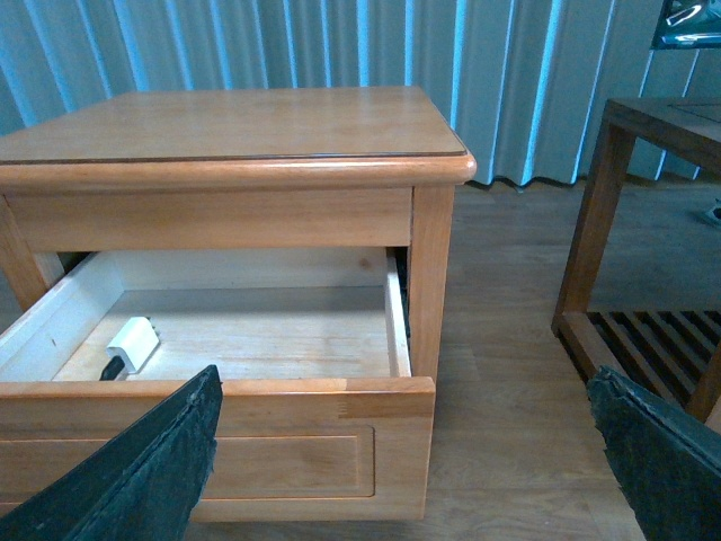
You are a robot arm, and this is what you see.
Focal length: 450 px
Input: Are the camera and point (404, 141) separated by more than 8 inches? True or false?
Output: True
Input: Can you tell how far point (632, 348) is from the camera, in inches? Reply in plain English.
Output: Point (632, 348) appears at a camera distance of 31.2 inches.
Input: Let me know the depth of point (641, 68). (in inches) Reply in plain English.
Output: The distance between the lens and point (641, 68) is 53.6 inches.
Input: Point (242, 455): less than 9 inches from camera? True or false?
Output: False
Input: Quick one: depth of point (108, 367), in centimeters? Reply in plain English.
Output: The estimated depth of point (108, 367) from the camera is 42.4 centimeters.
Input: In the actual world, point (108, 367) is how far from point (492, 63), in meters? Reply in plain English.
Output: The estimated distance from point (492, 63) to point (108, 367) is 1.365 meters.
